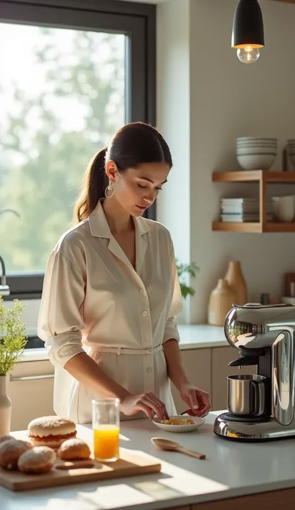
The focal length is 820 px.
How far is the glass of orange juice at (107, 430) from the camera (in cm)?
177.8
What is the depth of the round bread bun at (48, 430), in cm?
189.4
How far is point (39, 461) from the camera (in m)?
1.658
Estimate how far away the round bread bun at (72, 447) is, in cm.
175.5
